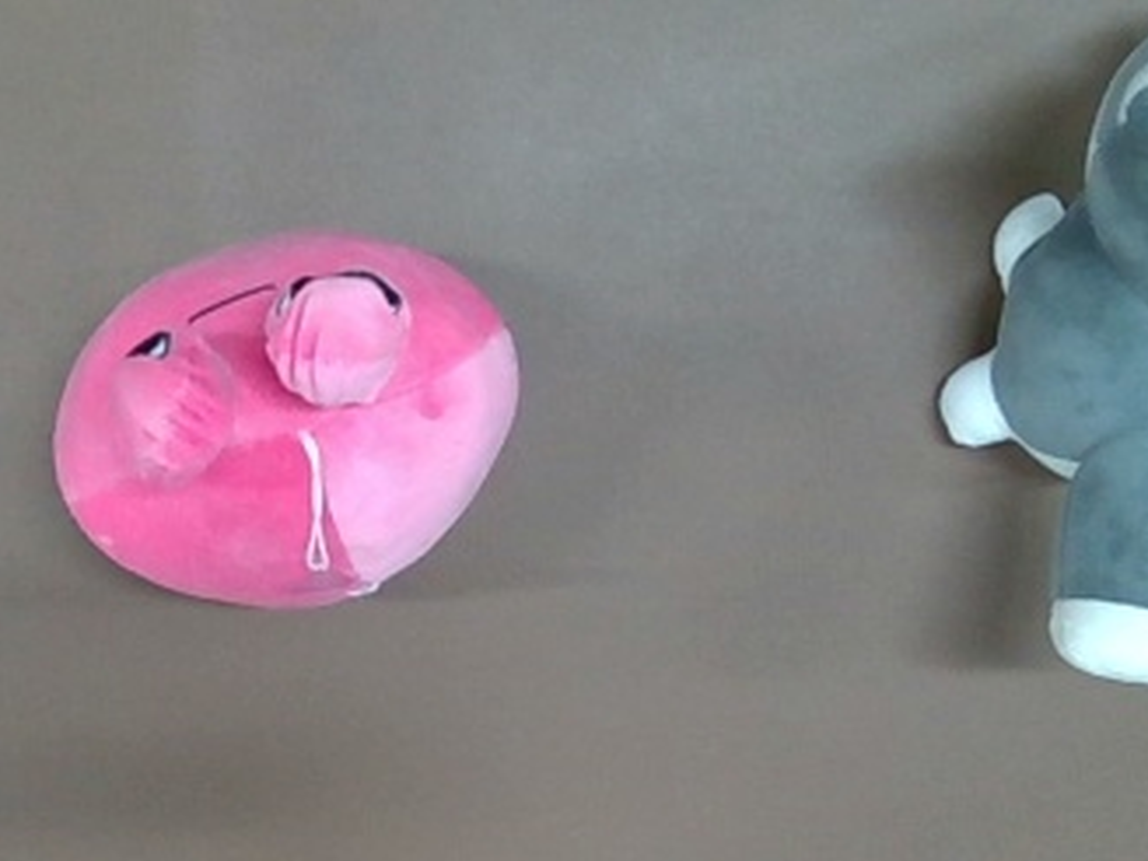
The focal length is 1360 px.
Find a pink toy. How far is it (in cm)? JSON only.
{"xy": [285, 418], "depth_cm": 48.0}
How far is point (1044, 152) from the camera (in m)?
0.597
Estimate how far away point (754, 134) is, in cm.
59.9
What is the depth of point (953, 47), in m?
0.588
